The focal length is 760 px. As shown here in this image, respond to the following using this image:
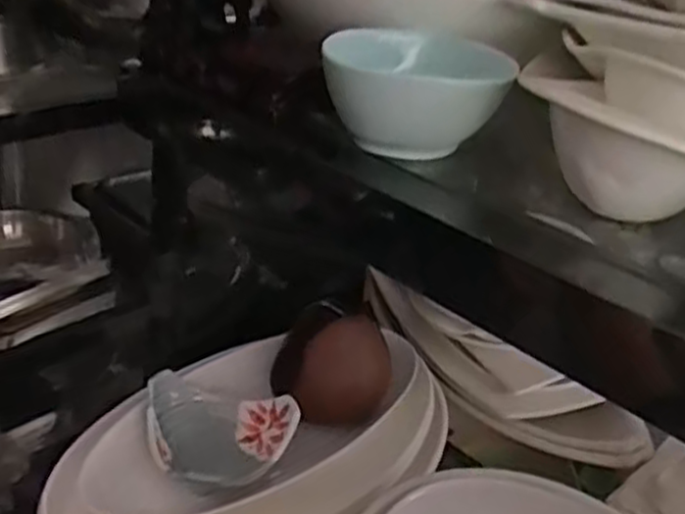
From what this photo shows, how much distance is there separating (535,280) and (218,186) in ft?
1.648

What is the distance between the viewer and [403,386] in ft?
2.330

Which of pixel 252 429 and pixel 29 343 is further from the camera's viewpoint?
pixel 29 343

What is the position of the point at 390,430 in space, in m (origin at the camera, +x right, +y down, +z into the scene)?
(0.042, 0.153, 0.667)

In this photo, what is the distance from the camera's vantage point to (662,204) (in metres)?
0.391

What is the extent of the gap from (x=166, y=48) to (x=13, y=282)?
101.9 centimetres

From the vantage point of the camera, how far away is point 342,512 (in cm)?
60.5

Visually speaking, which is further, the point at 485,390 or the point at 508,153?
the point at 485,390

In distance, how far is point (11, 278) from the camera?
1430 millimetres

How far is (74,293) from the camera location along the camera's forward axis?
150.7cm

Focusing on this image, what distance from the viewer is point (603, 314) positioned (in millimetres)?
792

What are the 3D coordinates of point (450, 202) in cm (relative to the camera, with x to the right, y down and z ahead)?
(6.8, -3.4, 47.7)

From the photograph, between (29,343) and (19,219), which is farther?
(19,219)

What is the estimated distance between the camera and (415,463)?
2.194 ft

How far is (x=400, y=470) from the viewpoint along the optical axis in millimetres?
652

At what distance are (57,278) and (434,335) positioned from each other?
934 millimetres

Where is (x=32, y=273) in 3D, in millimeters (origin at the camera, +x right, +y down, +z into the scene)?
(-588, 31, 1446)

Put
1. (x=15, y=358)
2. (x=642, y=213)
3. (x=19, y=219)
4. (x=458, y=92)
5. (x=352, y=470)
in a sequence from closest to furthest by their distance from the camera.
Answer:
(x=642, y=213), (x=458, y=92), (x=352, y=470), (x=15, y=358), (x=19, y=219)

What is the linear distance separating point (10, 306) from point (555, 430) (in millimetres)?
1102

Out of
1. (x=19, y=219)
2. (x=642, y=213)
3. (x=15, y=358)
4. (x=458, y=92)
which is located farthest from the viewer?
(x=19, y=219)

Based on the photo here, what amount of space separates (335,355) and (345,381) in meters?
0.039

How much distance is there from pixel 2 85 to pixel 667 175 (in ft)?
4.381

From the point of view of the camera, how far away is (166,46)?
56.8 centimetres
